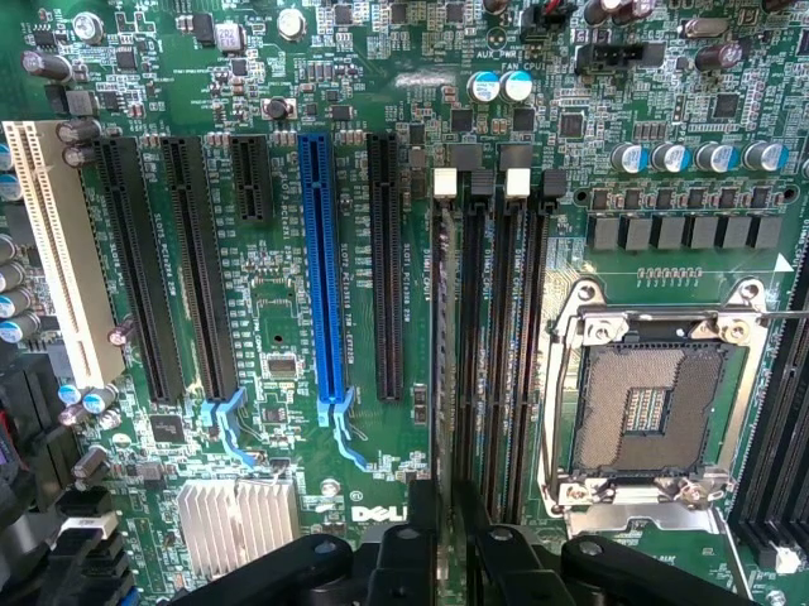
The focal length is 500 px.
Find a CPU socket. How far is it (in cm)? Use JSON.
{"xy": [647, 403], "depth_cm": 18.5}
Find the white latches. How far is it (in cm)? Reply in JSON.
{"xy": [444, 182], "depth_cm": 14.0}
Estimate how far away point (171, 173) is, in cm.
15.0
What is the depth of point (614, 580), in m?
0.084
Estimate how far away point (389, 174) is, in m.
0.149
